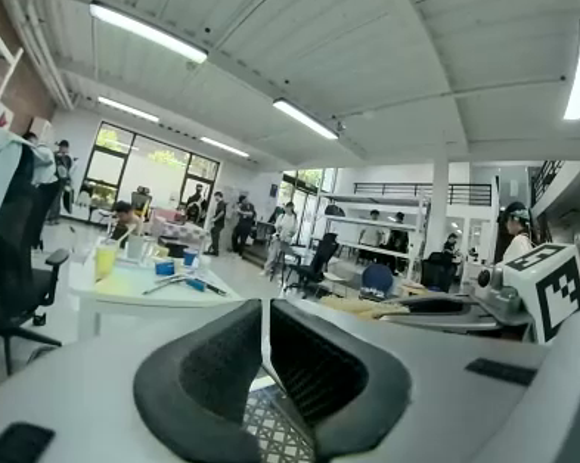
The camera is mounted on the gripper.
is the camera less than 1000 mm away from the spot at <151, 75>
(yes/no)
No
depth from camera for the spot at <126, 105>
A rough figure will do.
301 cm
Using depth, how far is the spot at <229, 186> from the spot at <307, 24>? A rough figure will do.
378 cm
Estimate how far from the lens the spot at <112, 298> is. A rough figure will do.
56 cm
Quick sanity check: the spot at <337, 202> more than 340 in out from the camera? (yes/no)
No
